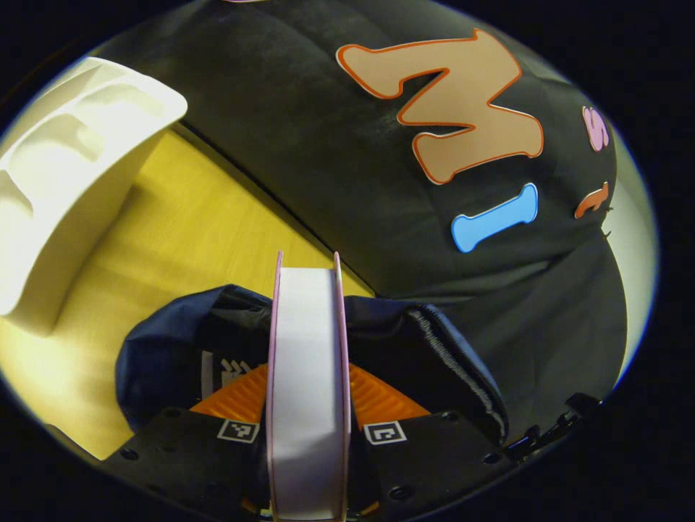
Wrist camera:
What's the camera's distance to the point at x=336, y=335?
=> 11.5 centimetres, roughly.
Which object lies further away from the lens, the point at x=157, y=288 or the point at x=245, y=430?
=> Farther: the point at x=157, y=288
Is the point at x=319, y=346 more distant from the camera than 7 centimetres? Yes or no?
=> Yes
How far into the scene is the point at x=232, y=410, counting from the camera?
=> 7.1 centimetres.
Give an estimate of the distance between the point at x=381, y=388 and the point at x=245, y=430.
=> Approximately 7.0 centimetres.
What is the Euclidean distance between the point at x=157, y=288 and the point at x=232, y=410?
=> 26.1 centimetres
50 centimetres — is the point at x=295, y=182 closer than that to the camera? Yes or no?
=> Yes
